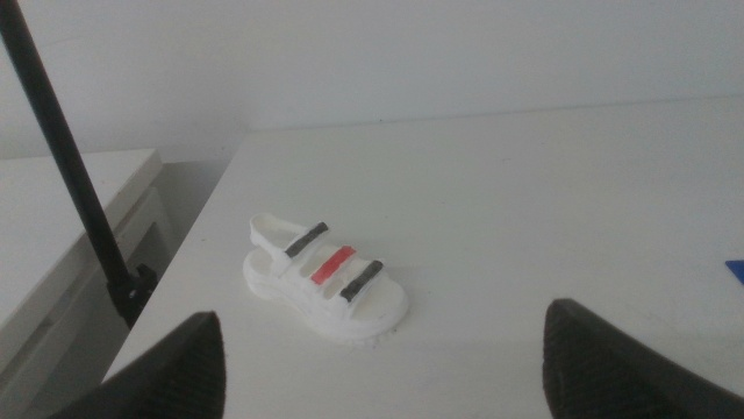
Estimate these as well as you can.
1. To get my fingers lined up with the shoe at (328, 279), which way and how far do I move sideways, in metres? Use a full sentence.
The left/right gap between the gripper fingers and the shoe at (328, 279) measures 0.033 metres left.
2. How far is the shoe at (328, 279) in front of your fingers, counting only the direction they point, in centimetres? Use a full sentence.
The fingertips would come level with the shoe at (328, 279) after a forward move of 20.0 centimetres.
